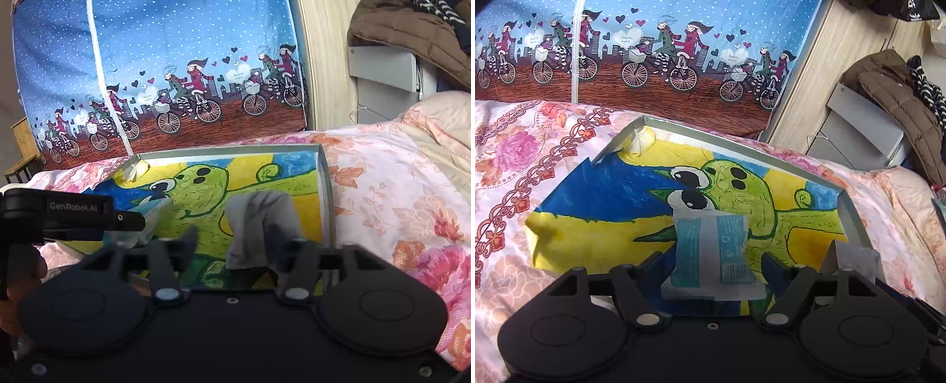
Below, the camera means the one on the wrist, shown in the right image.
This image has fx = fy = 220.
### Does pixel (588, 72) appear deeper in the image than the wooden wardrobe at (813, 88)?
No

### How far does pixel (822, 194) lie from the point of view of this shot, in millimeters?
It's roughly 351mm from the lens.

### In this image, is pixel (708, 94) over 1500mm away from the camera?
No

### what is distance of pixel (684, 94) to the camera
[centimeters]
78.4cm, roughly.

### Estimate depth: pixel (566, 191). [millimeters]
I'd estimate 169mm.

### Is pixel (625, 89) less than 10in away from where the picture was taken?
No

